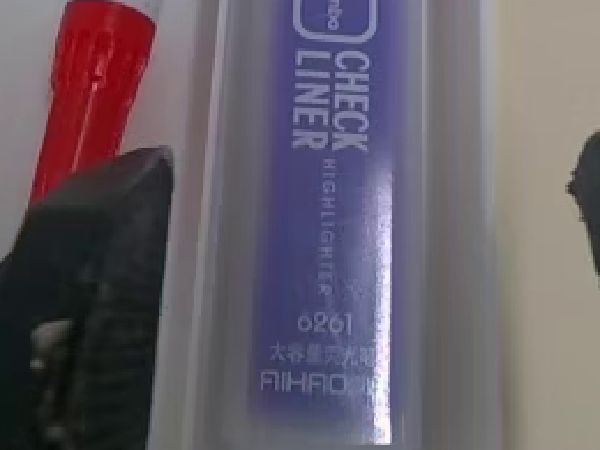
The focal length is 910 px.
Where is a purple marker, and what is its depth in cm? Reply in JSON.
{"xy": [324, 428], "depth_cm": 11.8}
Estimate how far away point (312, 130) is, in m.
0.13
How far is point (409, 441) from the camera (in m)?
0.12
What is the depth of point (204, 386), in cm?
12.3
